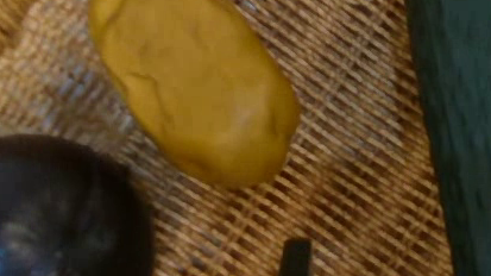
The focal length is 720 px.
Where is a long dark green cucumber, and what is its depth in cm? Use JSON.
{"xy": [485, 148], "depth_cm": 21.8}
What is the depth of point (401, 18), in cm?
29.2
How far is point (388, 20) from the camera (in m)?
0.291
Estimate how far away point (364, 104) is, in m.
0.286
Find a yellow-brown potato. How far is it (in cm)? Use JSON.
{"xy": [193, 74], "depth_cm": 23.8}
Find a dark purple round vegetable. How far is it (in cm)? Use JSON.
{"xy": [38, 252], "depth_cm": 22.0}
